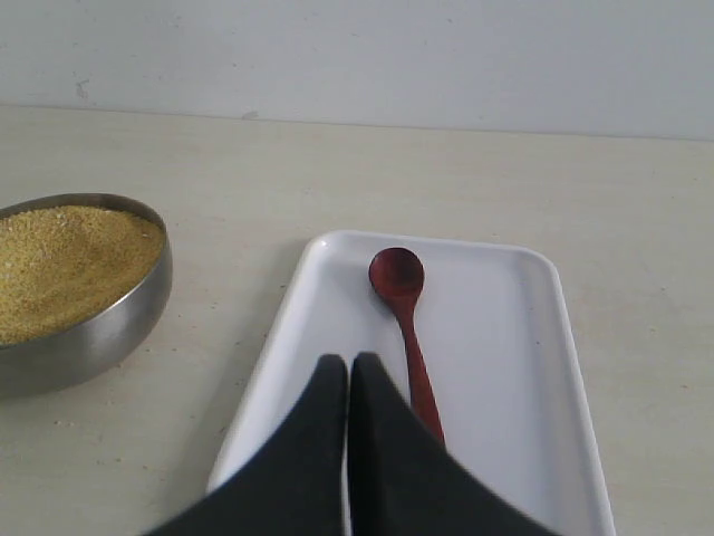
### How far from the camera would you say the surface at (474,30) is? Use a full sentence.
The surface at (474,30) is at a depth of 58.9 cm.

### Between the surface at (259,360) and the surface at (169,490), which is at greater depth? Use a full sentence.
From the camera's viewpoint, the farther of the surface at (259,360) and the surface at (169,490) is the surface at (259,360).

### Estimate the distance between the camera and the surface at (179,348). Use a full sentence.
Looking through the camera, the surface at (179,348) is about 37.0 cm away.

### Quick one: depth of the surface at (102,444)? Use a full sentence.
The distance between the lens and the surface at (102,444) is 31.1 cm.

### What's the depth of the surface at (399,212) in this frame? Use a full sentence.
The image puts the surface at (399,212) at a depth of 51.0 cm.

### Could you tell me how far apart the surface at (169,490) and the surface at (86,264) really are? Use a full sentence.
The Euclidean distance from the surface at (169,490) to the surface at (86,264) measures 15.6 cm.

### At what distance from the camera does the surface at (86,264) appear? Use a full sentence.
As far as I can tell, the surface at (86,264) is 35.9 cm from the camera.

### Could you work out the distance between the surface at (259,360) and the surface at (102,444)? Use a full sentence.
In the real scene, the surface at (259,360) and the surface at (102,444) are separated by 9.9 cm, point to point.

